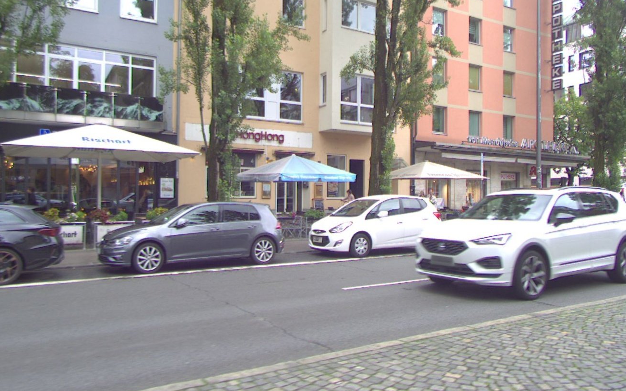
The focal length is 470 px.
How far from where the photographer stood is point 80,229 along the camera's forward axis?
1265cm

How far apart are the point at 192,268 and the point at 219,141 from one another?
6.84 m

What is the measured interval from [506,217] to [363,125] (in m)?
17.2

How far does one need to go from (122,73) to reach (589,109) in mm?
27329

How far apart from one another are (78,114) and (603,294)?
55.7ft

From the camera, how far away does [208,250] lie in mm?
10088

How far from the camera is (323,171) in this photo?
1729 centimetres

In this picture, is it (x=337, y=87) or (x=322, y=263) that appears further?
(x=337, y=87)

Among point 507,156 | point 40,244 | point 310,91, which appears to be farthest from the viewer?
point 507,156

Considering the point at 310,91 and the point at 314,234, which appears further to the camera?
the point at 310,91

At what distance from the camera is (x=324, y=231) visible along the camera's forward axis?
12.3m

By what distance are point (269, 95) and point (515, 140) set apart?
18.7m

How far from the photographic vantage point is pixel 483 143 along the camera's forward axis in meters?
28.8

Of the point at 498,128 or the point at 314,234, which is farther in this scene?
the point at 498,128

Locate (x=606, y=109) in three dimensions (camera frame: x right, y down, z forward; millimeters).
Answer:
(16810, -4759, 28099)

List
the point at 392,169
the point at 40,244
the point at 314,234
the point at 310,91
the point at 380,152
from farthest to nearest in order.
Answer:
the point at 310,91 > the point at 392,169 > the point at 380,152 > the point at 314,234 > the point at 40,244

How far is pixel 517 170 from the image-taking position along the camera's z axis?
33407 millimetres

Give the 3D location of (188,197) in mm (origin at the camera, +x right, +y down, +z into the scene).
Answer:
(-5614, 69, 20914)

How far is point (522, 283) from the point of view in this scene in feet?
26.5

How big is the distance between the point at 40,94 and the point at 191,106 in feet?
20.6

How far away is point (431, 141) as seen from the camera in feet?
87.5

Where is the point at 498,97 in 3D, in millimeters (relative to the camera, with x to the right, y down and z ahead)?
(12316, -6283, 32125)

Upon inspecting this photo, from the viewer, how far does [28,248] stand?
27.3 feet
